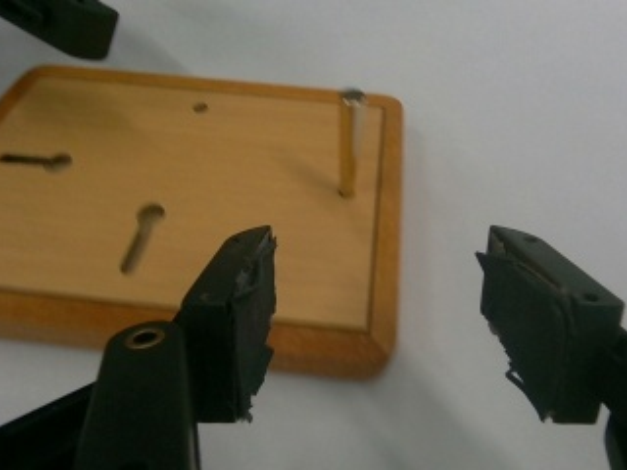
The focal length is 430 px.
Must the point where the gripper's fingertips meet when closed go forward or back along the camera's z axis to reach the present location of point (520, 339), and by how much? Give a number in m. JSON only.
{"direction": "back", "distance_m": 0.033}

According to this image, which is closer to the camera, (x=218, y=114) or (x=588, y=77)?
(x=218, y=114)

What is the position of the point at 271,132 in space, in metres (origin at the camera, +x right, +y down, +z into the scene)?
(-0.017, -0.042, 0.175)

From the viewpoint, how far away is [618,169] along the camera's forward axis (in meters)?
0.190

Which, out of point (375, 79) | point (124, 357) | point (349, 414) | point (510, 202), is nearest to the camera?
point (124, 357)

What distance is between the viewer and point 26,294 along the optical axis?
0.136 meters

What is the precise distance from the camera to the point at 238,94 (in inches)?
7.42

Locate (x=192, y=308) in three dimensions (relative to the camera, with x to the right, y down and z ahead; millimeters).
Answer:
(-19, 12, 69)

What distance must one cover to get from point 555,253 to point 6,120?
0.206m

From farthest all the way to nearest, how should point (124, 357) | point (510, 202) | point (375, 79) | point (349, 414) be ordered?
point (375, 79) → point (510, 202) → point (349, 414) → point (124, 357)

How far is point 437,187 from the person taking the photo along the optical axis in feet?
0.608

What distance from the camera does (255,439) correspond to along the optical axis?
13.0cm

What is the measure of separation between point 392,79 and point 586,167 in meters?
0.107

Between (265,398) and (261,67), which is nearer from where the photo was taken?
(265,398)

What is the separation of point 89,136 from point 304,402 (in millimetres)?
132

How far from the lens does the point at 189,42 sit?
249 millimetres

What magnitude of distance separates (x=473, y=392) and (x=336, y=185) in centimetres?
8.5

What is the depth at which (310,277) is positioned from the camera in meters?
0.136

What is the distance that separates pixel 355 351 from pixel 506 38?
8.96 inches

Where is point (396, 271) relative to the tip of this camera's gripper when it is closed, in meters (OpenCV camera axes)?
(0.010, 0.005, 0.025)

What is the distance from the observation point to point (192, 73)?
0.232 metres

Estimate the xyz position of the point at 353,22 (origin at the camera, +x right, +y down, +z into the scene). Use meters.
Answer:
(0.025, -0.131, 0.261)

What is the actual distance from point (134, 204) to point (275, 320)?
6.8 centimetres

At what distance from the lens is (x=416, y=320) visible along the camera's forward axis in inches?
5.88

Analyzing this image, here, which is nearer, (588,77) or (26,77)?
(26,77)

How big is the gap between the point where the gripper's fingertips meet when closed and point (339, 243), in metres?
0.032

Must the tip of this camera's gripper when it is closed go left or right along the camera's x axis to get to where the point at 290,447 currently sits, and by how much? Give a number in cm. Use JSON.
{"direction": "left", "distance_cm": 2.4}
